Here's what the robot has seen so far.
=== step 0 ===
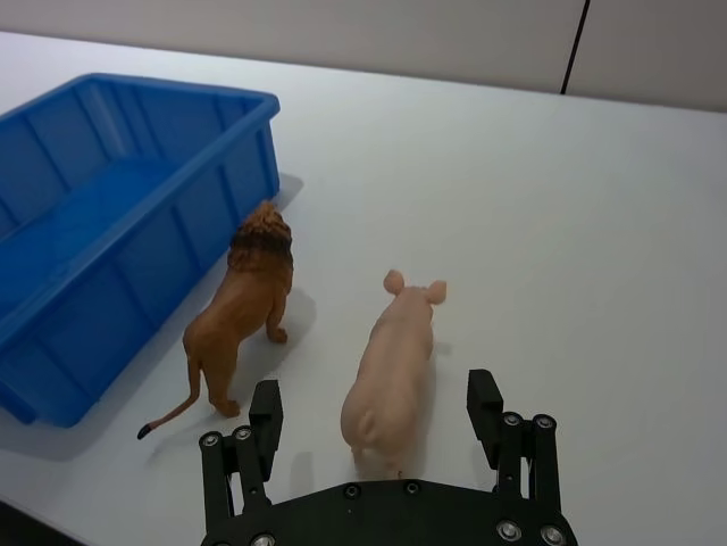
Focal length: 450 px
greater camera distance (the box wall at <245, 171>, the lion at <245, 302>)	the box wall
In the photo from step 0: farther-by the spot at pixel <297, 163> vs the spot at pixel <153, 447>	17.4 centimeters
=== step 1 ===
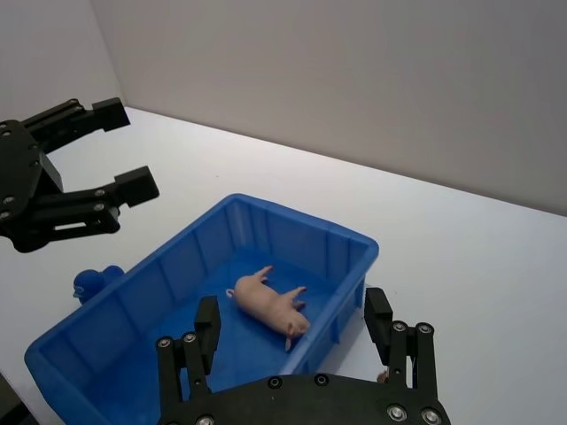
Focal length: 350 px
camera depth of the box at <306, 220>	34.6 centimeters
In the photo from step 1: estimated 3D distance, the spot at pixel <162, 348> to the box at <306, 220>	22.0 centimeters
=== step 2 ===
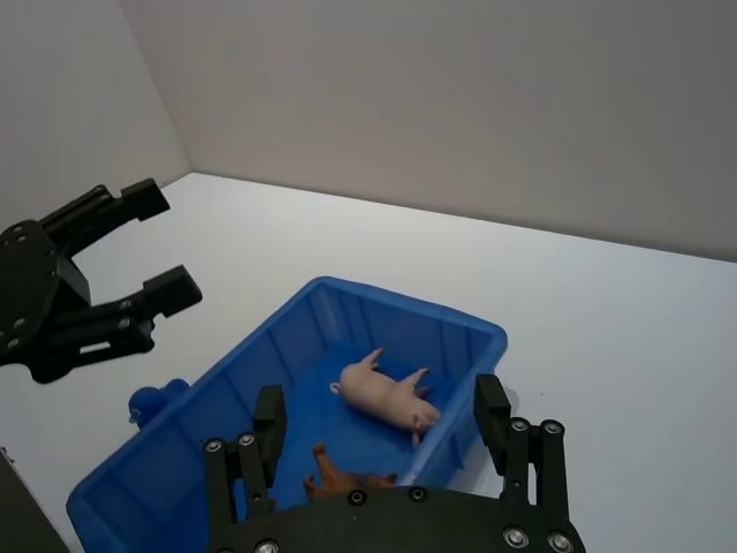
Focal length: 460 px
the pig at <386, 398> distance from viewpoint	32.8 centimeters
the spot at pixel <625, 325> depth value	37.8 centimeters
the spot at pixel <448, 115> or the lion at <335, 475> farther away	the spot at pixel <448, 115>
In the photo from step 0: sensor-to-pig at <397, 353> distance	19.1 centimeters
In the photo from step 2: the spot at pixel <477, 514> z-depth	10.5 centimeters
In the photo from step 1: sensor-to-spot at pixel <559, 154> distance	39.2 centimeters
